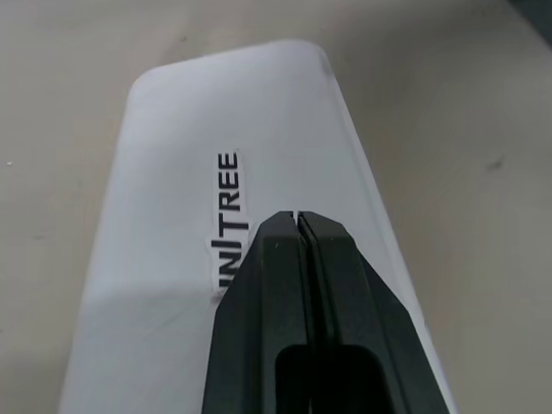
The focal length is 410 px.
checking depth order, point x=166, y=343 or point x=338, y=128 nearer the camera?
=> Point x=166, y=343, by the look of it.
From the camera, how far is point x=282, y=139?
=> The depth is 12.8 cm.
Please tell me the depth of point x=121, y=324 as seen from the camera.
=> Depth: 9.9 cm.
Depth to point x=157, y=223, please.
=> About 11.5 cm.
Estimate how far from the lens point x=341, y=161 is.
=> Around 12.1 cm.
need distance point x=341, y=161 to point x=228, y=217
=> It's about 3.8 cm.
